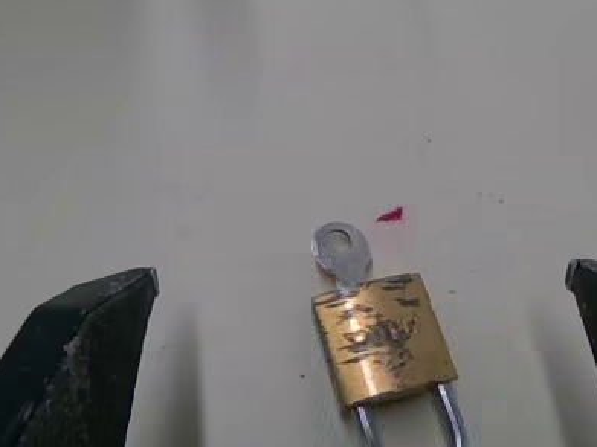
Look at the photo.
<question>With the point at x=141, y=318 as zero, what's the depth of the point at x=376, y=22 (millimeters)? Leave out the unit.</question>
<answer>68</answer>
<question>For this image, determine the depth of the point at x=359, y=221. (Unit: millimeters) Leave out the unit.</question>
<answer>133</answer>
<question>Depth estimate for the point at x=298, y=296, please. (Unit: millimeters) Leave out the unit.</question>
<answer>125</answer>
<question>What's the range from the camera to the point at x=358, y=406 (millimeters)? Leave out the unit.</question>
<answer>111</answer>
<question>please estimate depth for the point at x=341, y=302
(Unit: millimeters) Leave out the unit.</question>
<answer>117</answer>
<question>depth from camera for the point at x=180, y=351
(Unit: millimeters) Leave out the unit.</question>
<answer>119</answer>
